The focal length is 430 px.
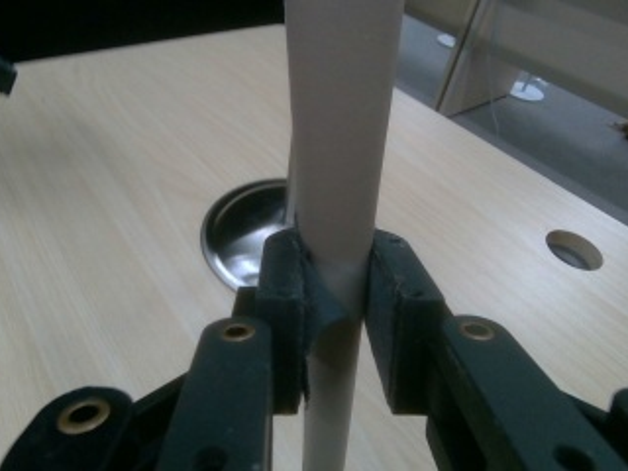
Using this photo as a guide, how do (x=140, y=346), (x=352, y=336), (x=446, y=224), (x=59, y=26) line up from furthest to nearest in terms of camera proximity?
1. (x=59, y=26)
2. (x=446, y=224)
3. (x=140, y=346)
4. (x=352, y=336)

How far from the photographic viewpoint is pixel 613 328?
0.33 m

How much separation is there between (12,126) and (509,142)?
1797 millimetres

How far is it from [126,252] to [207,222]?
6.5cm

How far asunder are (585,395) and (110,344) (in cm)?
30.8

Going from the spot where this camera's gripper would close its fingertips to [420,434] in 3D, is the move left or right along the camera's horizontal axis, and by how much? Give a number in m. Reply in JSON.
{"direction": "right", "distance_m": 0.059}

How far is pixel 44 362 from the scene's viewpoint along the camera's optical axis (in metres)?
0.25

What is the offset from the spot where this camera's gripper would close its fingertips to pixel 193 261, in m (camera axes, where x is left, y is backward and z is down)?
(0.094, -0.204, 0.013)

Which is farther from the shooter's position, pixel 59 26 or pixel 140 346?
pixel 59 26

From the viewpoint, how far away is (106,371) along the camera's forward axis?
0.814 feet

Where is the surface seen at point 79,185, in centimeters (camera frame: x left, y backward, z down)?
(20.2, -35.7, -4.3)

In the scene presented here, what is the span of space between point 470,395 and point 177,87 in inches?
20.24

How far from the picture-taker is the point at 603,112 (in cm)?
211.0

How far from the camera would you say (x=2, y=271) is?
286 mm

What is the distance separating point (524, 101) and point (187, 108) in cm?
206.2

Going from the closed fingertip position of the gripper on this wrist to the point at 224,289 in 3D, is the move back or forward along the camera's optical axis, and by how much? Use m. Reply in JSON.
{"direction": "forward", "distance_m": 0.190}

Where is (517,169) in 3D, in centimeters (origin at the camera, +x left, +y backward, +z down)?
(-21.9, -47.1, -7.1)

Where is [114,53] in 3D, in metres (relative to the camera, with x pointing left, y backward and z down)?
(0.258, -0.536, -0.235)

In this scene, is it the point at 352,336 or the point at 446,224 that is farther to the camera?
the point at 446,224

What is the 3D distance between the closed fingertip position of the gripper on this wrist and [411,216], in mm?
290

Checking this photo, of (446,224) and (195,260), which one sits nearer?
(195,260)

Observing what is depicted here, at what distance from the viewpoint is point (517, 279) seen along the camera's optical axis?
35.3 cm

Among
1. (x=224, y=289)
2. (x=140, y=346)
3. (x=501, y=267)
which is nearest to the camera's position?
(x=140, y=346)

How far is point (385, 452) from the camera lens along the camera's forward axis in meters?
0.24

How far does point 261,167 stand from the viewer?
1.347 ft

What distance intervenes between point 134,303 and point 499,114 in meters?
2.02

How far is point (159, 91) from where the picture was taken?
48.4 centimetres
